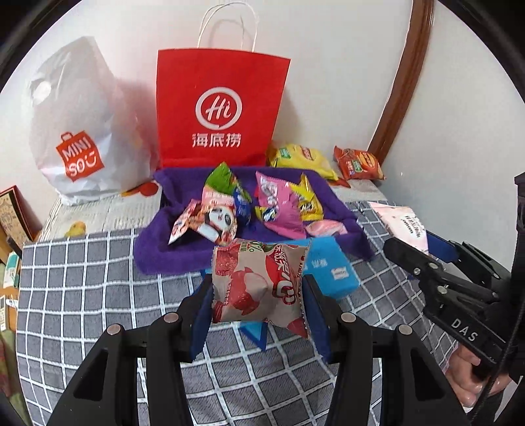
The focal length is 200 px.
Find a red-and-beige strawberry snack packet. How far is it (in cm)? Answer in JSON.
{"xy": [256, 277], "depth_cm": 10.3}
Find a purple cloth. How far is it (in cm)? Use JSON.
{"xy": [190, 253], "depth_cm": 24.0}
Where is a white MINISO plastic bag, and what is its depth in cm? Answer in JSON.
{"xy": [101, 157], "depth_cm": 25.5}
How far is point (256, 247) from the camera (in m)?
0.12
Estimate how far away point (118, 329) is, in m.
0.06
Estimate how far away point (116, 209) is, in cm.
30.9
